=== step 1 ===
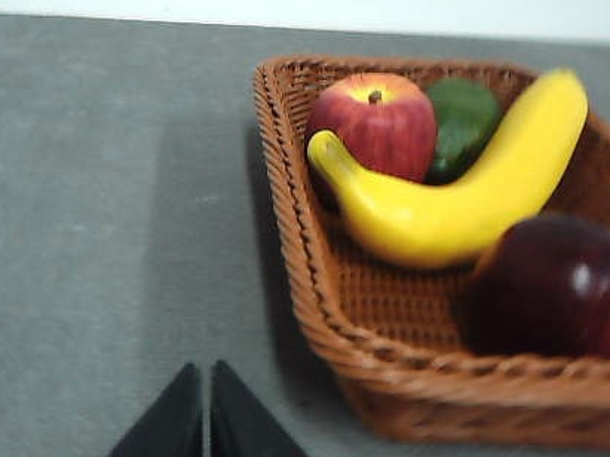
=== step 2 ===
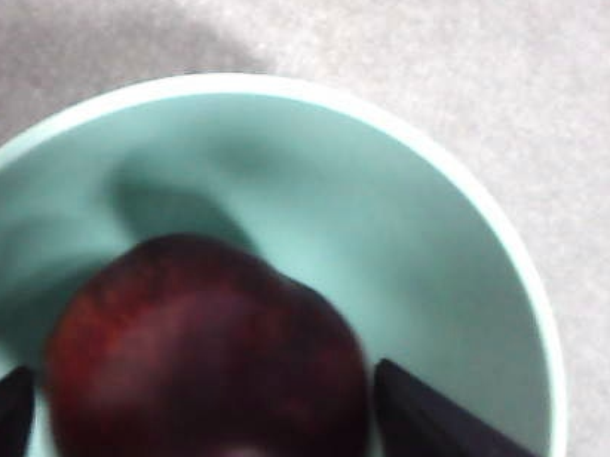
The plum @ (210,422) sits ninety-five millimetres from the camera.
